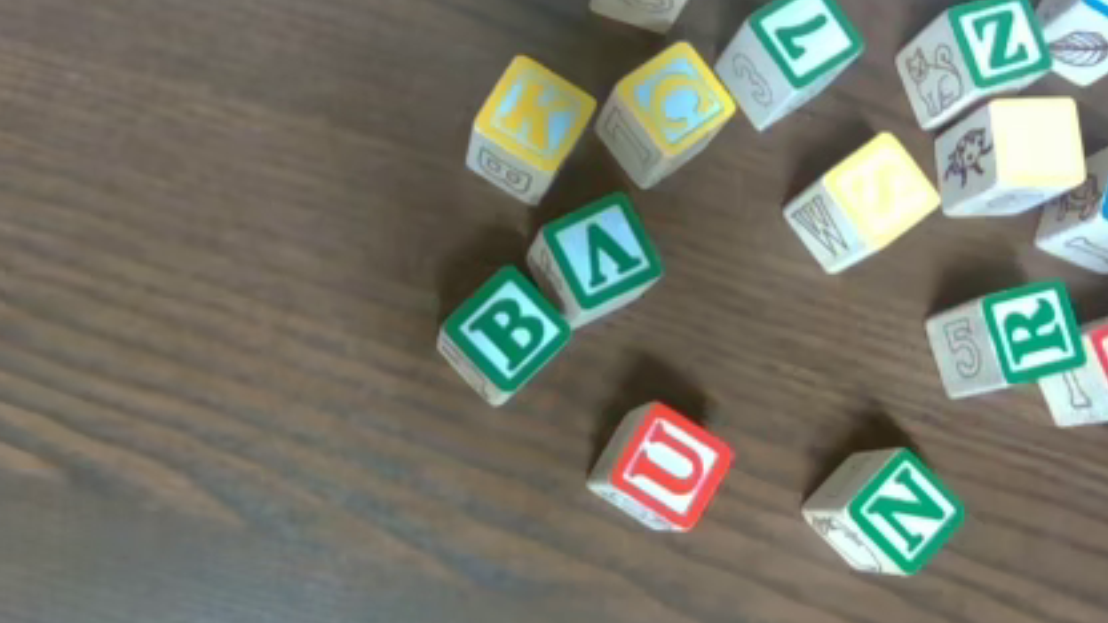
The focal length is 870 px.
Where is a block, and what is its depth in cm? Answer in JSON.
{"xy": [534, 115], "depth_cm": 27.3}
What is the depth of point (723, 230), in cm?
30.5
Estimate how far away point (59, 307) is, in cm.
28.9
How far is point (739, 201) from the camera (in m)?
0.306
